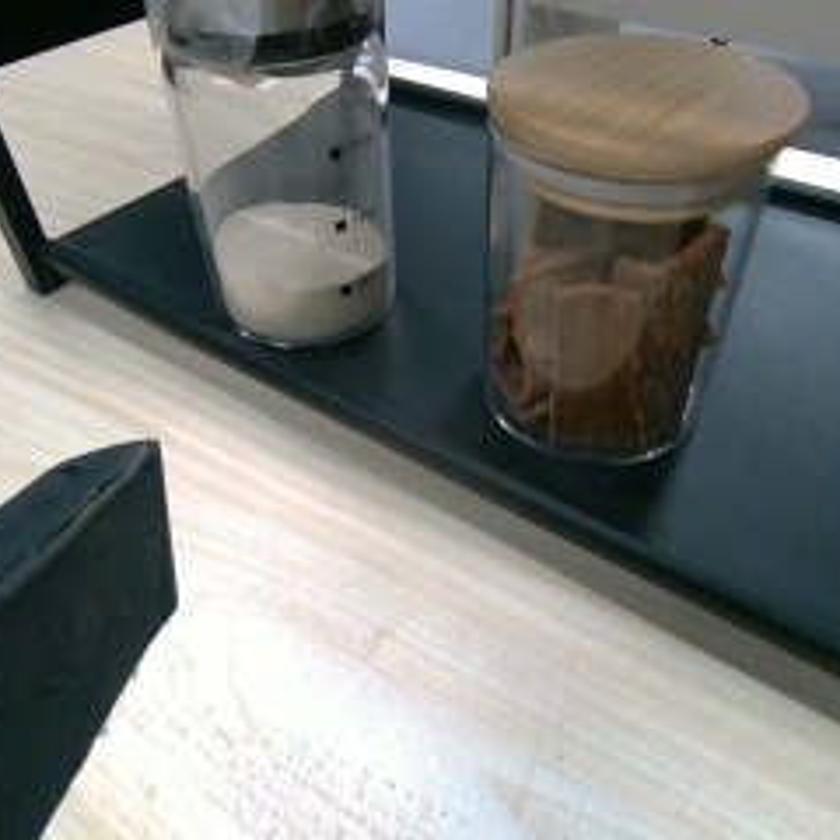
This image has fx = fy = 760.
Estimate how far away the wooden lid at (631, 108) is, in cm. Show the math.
Actual size ~ 6.4 cm
Edge pixels: (491, 108), (806, 108)
Apparent size = 806 - 491 = 315 px
Depth = focal length * actual size / apparent size = 760 * 6.4 / 315 = 15.4 cm
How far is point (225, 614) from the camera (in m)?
0.182
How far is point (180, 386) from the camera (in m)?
0.240
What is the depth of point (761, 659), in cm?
17.4
